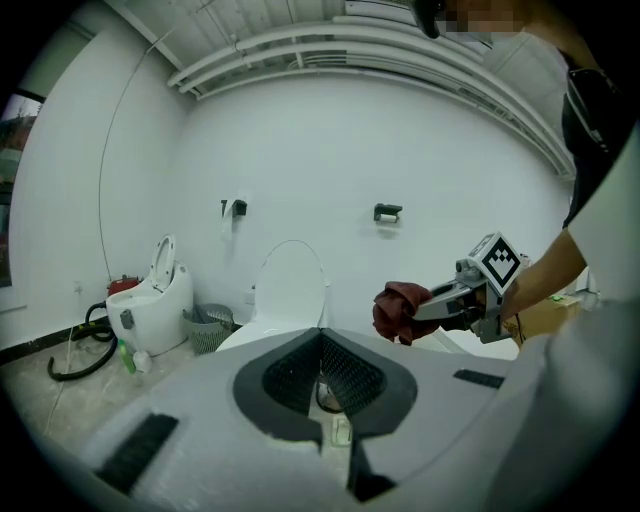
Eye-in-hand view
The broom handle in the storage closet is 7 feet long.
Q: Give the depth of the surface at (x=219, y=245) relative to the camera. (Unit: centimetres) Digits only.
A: 113.7
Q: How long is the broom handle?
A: 7 feet
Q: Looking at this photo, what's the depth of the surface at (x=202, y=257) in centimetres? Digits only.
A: 116.1
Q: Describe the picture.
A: A wide-angle view from a gripper shows a white-walled room with toilets, while a person's arm at the right works another gripper holding a cloth.
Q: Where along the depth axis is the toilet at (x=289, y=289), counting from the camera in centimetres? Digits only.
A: 73.0
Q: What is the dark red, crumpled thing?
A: A cloth
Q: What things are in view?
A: There are toilets, a waste basket, toilet paper holders, a black hose, a cloth, a gripper with a square marker, and ceiling pipes.
